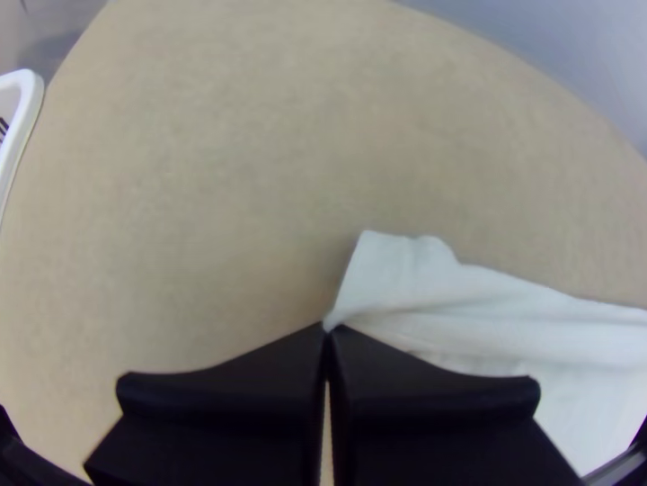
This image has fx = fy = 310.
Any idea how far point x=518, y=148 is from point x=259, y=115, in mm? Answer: 187
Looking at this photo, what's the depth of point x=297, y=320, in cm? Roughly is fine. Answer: 14
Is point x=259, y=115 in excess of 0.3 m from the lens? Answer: No.
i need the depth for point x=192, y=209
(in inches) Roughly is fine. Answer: 6
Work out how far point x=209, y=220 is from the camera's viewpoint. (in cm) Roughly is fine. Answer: 15
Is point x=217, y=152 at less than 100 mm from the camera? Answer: No.
